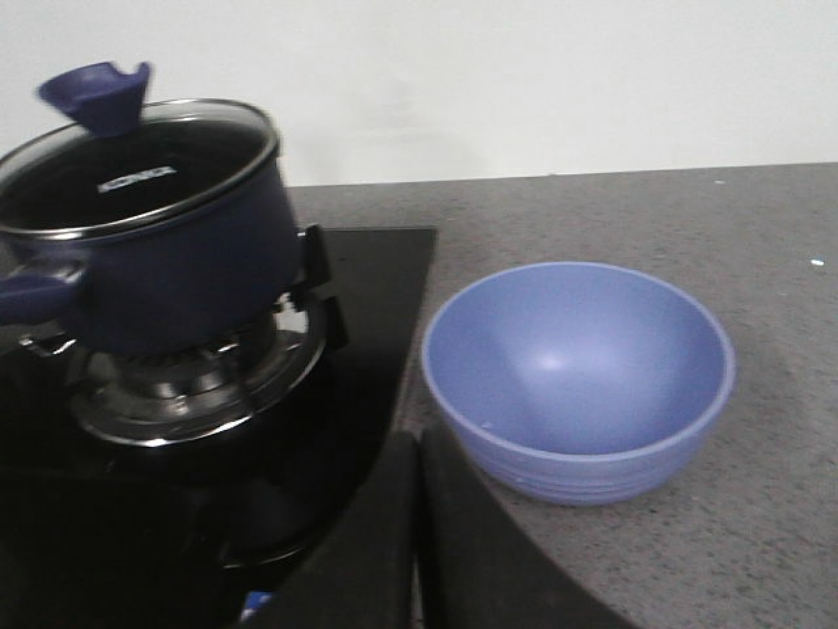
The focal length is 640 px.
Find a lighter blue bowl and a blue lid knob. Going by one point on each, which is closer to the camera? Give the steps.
Lighter blue bowl: at (575, 374), depth: about 39.3 cm
Blue lid knob: at (93, 95), depth: about 34.1 cm
Compare the depths: 34.1 < 39.3
Answer: blue lid knob
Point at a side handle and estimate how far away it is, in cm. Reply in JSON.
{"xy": [28, 296], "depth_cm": 29.8}
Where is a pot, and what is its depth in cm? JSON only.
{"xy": [185, 264], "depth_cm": 33.9}
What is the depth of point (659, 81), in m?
0.573
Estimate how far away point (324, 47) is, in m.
0.587
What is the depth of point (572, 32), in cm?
55.7
